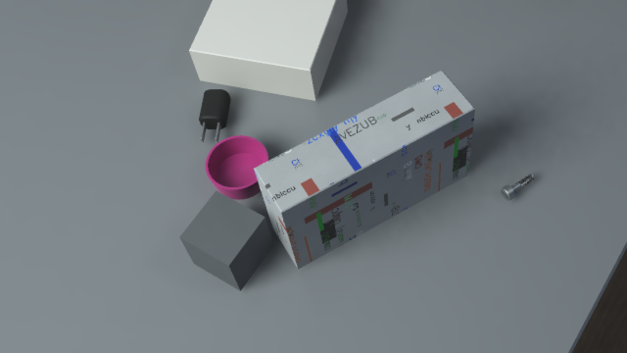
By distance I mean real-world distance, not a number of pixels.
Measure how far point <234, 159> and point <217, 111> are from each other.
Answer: 4 centimeters
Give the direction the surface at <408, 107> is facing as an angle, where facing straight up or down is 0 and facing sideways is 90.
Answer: 0 degrees
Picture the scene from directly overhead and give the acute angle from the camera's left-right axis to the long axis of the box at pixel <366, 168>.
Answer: 29 degrees
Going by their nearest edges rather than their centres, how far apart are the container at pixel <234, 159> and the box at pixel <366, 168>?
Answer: 3 centimeters
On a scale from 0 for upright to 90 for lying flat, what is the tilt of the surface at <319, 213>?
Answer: 0 degrees
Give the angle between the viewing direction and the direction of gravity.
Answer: 32 degrees
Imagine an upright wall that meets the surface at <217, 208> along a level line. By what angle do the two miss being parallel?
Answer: 90 degrees
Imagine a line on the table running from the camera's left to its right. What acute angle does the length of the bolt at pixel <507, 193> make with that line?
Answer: 33 degrees
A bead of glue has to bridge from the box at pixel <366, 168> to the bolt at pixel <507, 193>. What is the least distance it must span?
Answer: 3 centimeters
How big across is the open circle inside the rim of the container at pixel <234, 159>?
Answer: 5 centimeters
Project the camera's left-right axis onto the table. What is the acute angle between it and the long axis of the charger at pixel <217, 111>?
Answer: 85 degrees
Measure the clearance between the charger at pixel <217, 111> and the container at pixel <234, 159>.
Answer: 1 centimeter
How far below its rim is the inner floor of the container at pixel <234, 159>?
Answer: 2 centimeters
